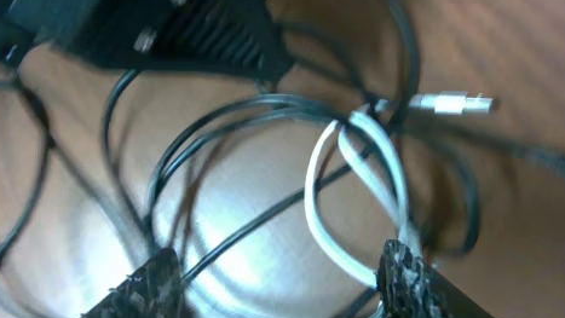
<question>Compute the depth of point column 52, row 82 in camera coordinates. Answer in cm. Number only.</question>
<answer>27.4</answer>
<question>Checking: how far is point column 401, row 271 from my camera right now, in cm? Number only.</question>
<answer>8.5</answer>
<question>What depth would a depth sensor at the camera report for point column 287, row 127, in cm? Number only.</question>
<answer>23.2</answer>
<question>Is the camera closer to point column 235, row 226 than to point column 32, row 159? Yes or no?</question>
<answer>yes</answer>
<question>Point column 32, row 159 and point column 352, row 111: distance, in cm? Number only.</question>
<answer>22.2</answer>
<question>distance from camera to point column 248, row 232, in cm? Number only.</question>
<answer>22.8</answer>
<question>distance from camera to point column 352, row 111, in cm? Number only.</question>
<answer>22.4</answer>
